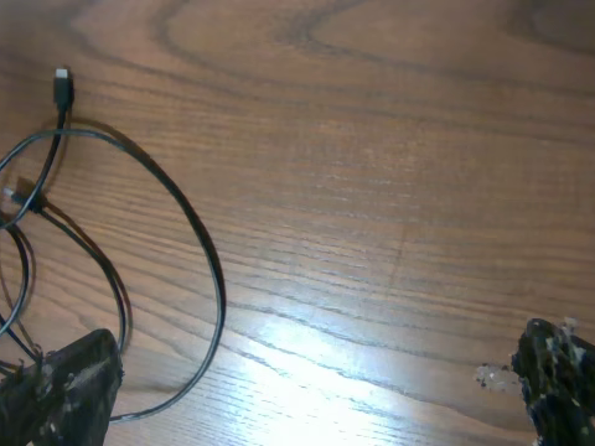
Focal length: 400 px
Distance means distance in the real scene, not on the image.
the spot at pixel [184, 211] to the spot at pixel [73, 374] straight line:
231 millimetres
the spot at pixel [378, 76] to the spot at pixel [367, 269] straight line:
124 millimetres
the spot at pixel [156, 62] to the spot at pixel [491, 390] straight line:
322 millimetres
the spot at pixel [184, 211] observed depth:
302 millimetres
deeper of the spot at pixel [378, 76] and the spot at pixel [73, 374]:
the spot at pixel [378, 76]
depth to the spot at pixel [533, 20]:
225 millimetres
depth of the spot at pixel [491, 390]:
248 millimetres
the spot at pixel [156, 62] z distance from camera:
298 millimetres
